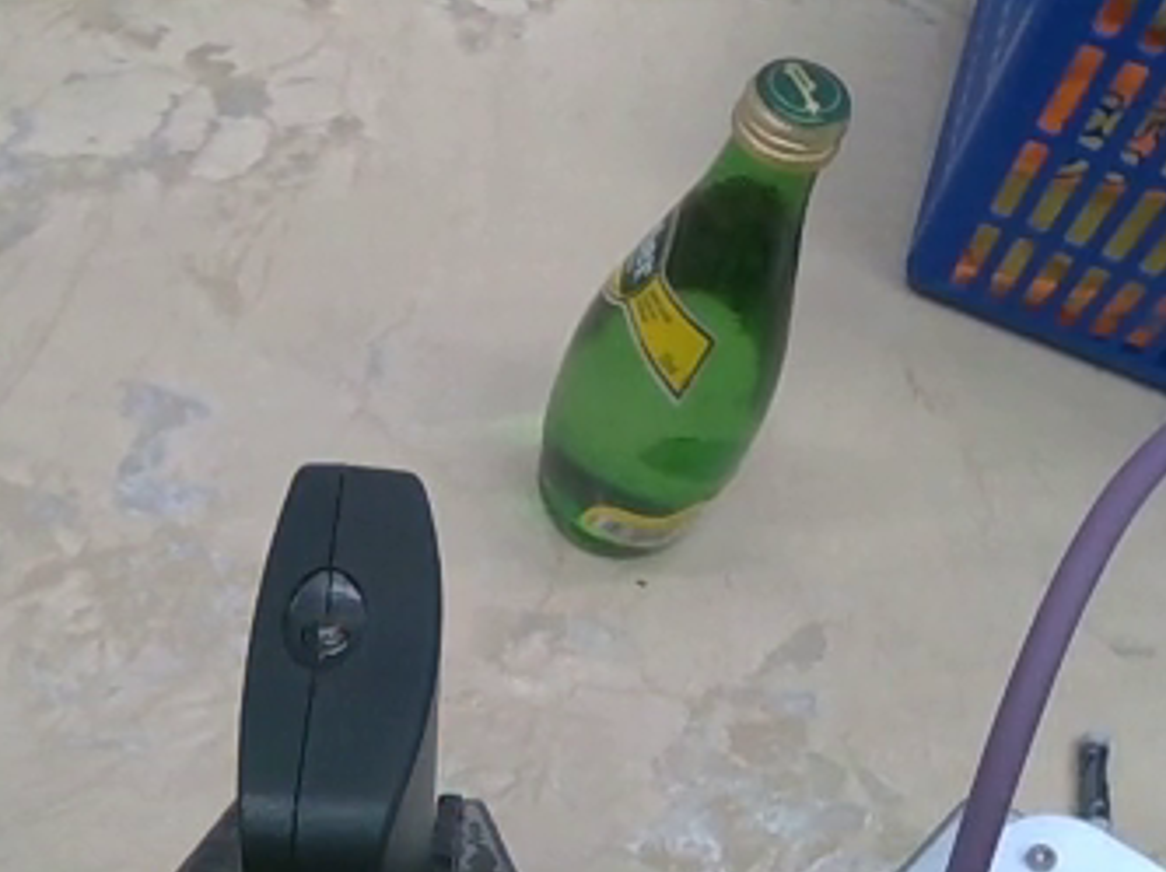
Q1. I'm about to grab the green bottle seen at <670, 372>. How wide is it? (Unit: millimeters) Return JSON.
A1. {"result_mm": 54}

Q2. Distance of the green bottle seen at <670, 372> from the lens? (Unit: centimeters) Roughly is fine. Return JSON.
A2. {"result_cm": 40}

